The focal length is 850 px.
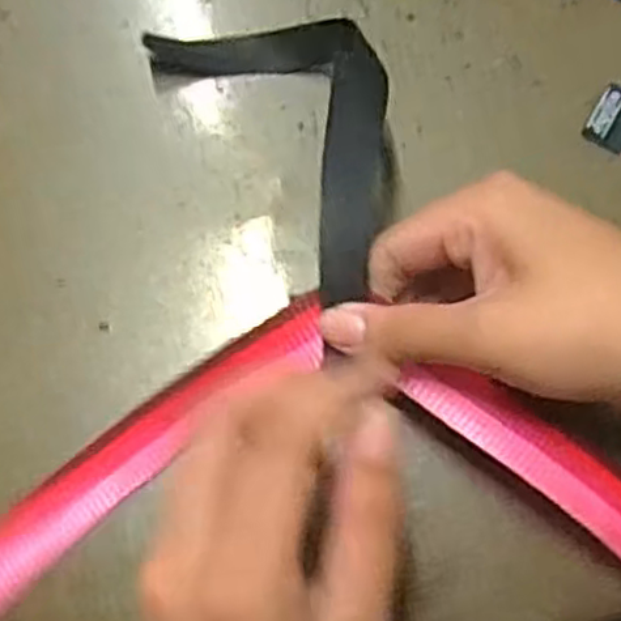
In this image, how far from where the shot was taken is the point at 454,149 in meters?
0.354

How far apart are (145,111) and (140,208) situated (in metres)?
0.042

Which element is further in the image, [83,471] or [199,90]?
[199,90]

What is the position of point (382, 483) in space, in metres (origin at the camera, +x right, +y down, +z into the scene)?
(0.019, 0.047, 0.223)

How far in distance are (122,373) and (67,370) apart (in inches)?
0.85

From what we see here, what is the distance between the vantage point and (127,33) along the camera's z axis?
373 millimetres

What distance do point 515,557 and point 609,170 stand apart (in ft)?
0.526

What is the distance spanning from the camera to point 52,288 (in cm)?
34.2

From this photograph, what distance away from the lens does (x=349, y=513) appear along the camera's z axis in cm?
22.0

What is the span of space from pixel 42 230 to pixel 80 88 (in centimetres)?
6.3

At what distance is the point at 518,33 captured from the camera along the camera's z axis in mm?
369

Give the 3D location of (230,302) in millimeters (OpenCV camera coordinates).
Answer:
(-31, -2, 334)

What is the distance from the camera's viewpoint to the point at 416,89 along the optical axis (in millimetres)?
362

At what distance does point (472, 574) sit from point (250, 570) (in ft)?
0.456

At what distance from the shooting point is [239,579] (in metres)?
0.194

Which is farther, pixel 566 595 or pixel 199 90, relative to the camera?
pixel 199 90

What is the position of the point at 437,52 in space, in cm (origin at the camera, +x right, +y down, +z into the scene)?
(5.3, -10.5, 36.7)

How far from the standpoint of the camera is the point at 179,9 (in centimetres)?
37.4

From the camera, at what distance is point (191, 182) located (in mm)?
353

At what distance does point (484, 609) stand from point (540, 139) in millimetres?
189
